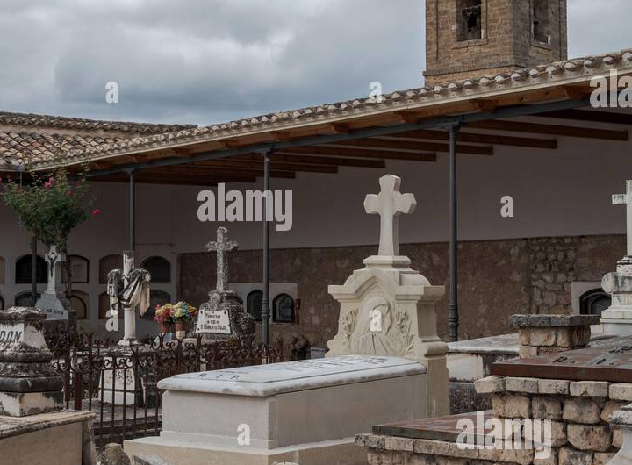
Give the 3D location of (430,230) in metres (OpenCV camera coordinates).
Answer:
(1.97, -0.04, 18.64)

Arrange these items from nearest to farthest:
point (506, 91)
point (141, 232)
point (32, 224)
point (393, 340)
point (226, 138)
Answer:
1. point (393, 340)
2. point (506, 91)
3. point (226, 138)
4. point (32, 224)
5. point (141, 232)

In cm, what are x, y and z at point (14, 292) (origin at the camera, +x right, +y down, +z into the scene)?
(-647, 129, 2264)

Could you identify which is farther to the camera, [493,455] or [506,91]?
[506,91]

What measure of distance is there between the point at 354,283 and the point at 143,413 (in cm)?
255

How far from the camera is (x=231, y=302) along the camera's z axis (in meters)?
14.2

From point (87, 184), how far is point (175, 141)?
19.5 ft

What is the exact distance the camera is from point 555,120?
48.2 ft

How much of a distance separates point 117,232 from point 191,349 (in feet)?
45.3

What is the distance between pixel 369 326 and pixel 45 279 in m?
14.8

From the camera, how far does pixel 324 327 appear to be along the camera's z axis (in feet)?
66.7

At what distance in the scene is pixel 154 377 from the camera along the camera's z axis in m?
10.5

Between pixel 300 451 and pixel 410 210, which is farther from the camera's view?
pixel 410 210

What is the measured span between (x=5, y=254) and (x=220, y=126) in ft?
29.1

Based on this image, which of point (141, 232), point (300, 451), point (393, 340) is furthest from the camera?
point (141, 232)

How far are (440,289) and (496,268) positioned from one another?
7.97 metres

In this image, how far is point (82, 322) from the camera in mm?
23000

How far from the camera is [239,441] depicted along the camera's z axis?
25.4 ft

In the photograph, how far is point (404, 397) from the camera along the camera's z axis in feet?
29.7

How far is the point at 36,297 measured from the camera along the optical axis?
2091 centimetres

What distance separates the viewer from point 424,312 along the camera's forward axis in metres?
9.66

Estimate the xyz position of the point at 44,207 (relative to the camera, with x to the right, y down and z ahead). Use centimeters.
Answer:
(-481, -44, 1871)

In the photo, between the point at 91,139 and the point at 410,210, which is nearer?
the point at 410,210
